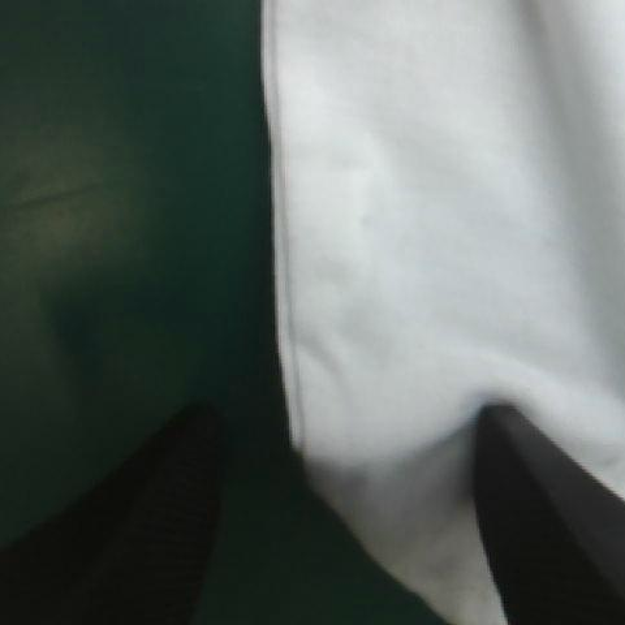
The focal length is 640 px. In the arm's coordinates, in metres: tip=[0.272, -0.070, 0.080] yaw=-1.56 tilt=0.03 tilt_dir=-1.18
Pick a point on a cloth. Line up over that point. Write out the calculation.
Cloth: at (522, 185)
Where the gripper would land: (356, 449)
Gap right in the image ≈ 0.030 m
Gap up in the image ≈ 0.048 m
Image right, in the arm's axes = (cos(yaw), sin(yaw)) = (cos(-1.56), sin(-1.56)) = (0.011, -1.000)
Image up, in the arm's axes = (-sin(yaw), cos(yaw)) = (1.000, 0.011)
Move = gap right * image right + gap up * image up = 0.030 * (0.011, -1.000) + 0.048 * (1.000, 0.011) = (0.048, -0.029) m
Goal = tip + move = (0.272, -0.070) + (0.048, -0.029) = (0.320, -0.099) m
Distance to move = sqrt(0.048^2 + (-0.029)^2) = 0.056 m
Lined up before the move (within 0.02 m)? 0.056 >= 0.02, so no
